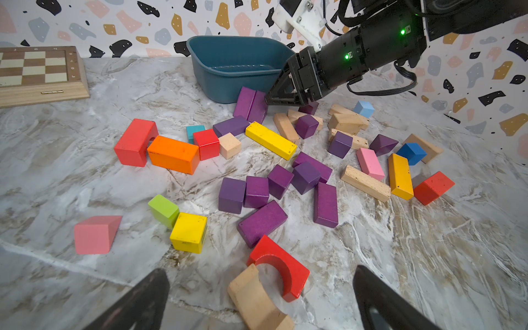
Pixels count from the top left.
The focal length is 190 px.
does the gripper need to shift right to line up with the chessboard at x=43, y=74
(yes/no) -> no
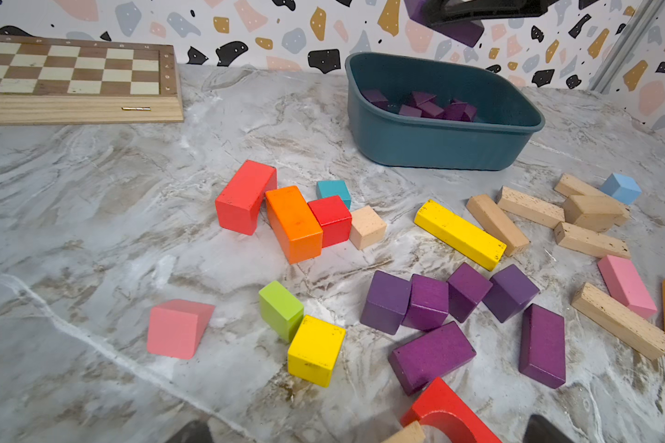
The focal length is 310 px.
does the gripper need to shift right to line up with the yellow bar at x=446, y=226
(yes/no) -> yes
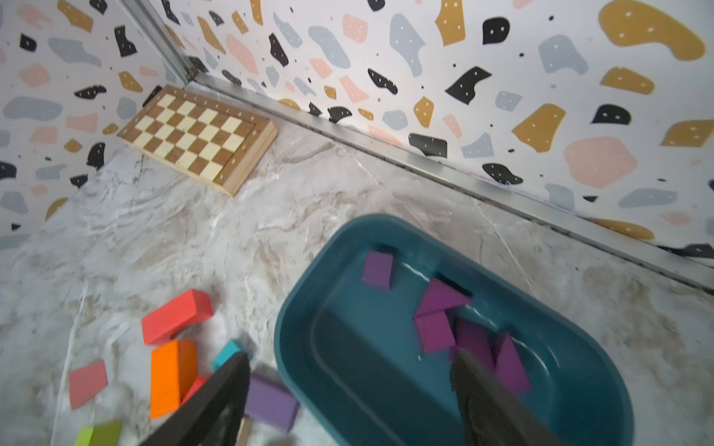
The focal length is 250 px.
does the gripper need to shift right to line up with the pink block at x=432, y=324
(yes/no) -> yes
